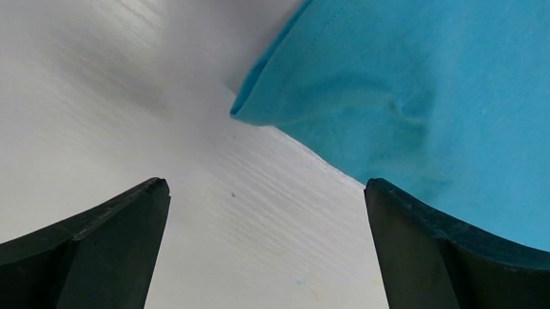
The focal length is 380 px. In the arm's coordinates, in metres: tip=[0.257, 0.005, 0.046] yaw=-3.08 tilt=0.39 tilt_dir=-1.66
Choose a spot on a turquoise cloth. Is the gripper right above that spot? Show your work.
Turquoise cloth: pixel (426, 70)
Spot straight below the gripper: (264, 141)
Offset right in the image ≈ 0.072 m
Offset up in the image ≈ 0.036 m
Image right, in the arm's axes = (cos(yaw), sin(yaw)) = (cos(-3.08), sin(-3.08)) = (-0.998, -0.062)
Image up, in the arm's axes = (-sin(yaw), cos(yaw)) = (0.062, -0.998)
Move = offset right · image right + offset up · image up = 0.072 · (-0.998, -0.062) + 0.036 · (0.062, -0.998) = (-0.070, -0.040) m
Target = tip + move = (0.257, 0.005) + (-0.070, -0.040) = (0.187, -0.035) m
Distance to move = √((-0.070)² + (-0.040)²) = 0.081 m
Lined up (within 0.02 m)? 0.081 ≥ 0.02, so no
